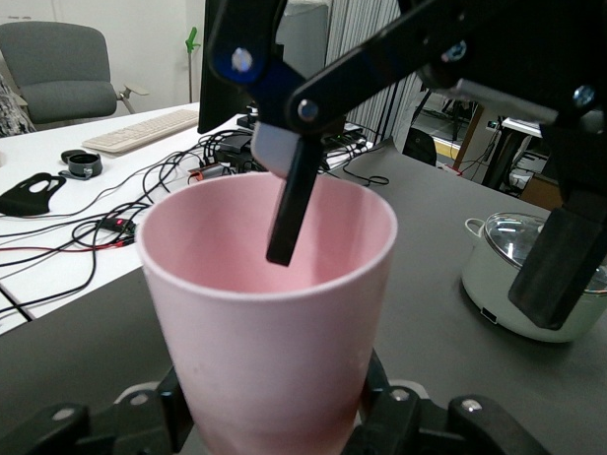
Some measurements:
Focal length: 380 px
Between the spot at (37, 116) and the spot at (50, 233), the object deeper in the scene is the spot at (37, 116).
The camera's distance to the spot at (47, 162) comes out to 0.96 meters.
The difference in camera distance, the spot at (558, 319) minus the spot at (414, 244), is -0.73 meters.
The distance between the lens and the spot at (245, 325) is 0.08 meters.
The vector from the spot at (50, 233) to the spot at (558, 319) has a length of 0.84 meters.
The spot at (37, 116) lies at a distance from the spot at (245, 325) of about 2.10 meters.
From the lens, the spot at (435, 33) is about 0.10 meters away.
